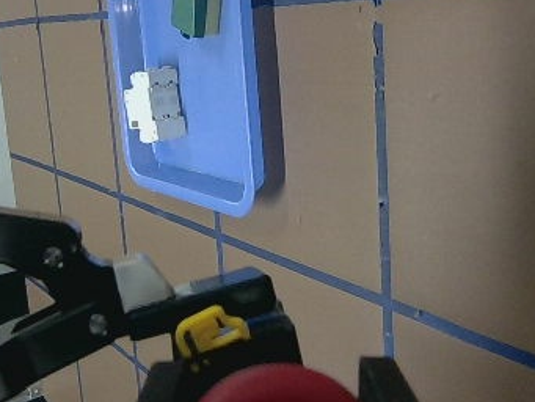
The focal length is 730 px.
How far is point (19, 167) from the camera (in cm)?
125.9
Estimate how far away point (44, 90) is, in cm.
109.5
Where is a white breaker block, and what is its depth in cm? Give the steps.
Location: (152, 102)
Edge pixels: (147, 69), (159, 140)
Size in the image = √((159 - 147)² + (140 - 69)²) = 72 px
True size ≈ 7.4 cm
Distance from the camera = focal length × true size / size in the image = 730 × 7.4 / 72 = 75.0 cm
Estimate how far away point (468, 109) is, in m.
0.461
